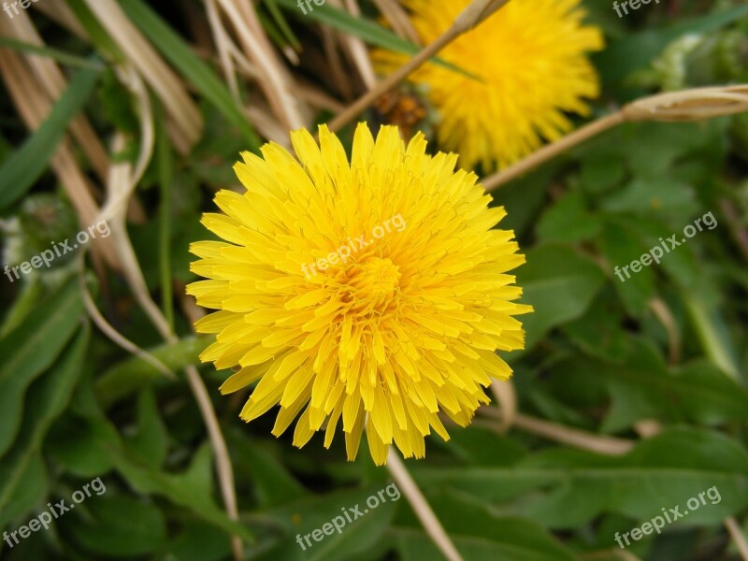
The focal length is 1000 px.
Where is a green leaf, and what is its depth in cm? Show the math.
Position in the image: (167, 482)
Endpoints: (89, 423), (253, 537)
Size in the image = √((253 - 89)² + (537 - 423)²) = 200 px
True size ≈ 3.0 cm
Distance = focal length × true size / size in the image = 1000 × 3.0 / 200 = 15.0 cm
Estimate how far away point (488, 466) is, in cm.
17.5
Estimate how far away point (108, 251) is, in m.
0.165
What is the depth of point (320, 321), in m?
0.121
